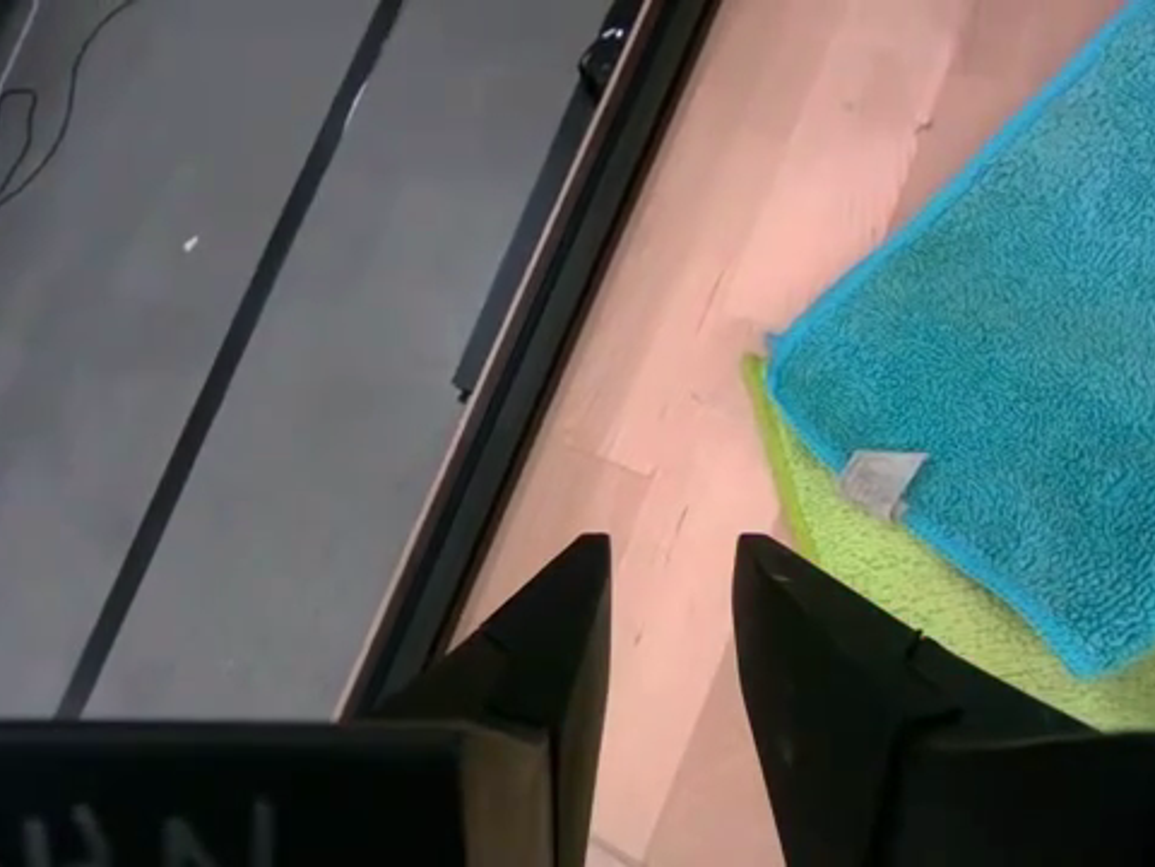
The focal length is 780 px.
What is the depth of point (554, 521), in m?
0.296
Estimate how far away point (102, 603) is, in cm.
158.2
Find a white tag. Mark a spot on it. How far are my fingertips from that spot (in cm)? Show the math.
Where the fingertips would meet: pixel (678, 577), depth ≈ 11.0 cm
White tag: pixel (881, 478), depth ≈ 24.1 cm
Forward = object depth - fingertip depth = 24.1 - 11.0 = 13.1 cm
Right of the fingertips ≈ 7.5 cm
Down from the fingertips ≈ -0.8 cm
Straight-line distance = √(forward² + right² + down²) = √(13.1² + 7.5² + (-0.8)²) = 15.1 cm
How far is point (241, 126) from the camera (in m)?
1.818
